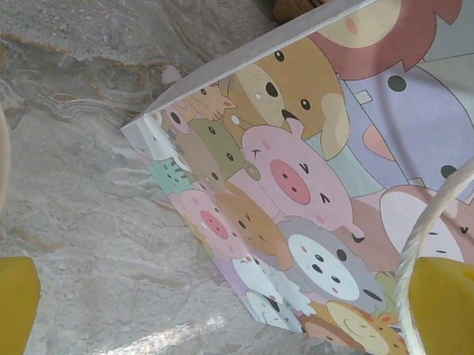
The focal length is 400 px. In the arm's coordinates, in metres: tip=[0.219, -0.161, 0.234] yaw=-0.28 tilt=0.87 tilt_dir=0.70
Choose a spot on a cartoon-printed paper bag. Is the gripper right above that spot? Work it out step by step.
Cartoon-printed paper bag: pixel (302, 161)
Where the gripper would land: (48, 245)
Gap right in the image ≈ 0.076 m
Gap up in the image ≈ 0.041 m
Image right, in the arm's axes = (cos(yaw), sin(yaw)) = (cos(-0.28), sin(-0.28)) = (0.961, -0.276)
Image up, in the arm's axes = (-sin(yaw), cos(yaw)) = (0.276, 0.961)
Move = gap right × image right + gap up × image up = 0.076 × (0.961, -0.276) + 0.041 × (0.276, 0.961) = (0.084, 0.018) m
New position = tip + move = (0.219, -0.161) + (0.084, 0.018) = (0.303, -0.143) m
Distance to move = √(0.084² + 0.018²) = 0.086 m
Lined up (within 0.02 m)? 0.086 ≥ 0.02, so no
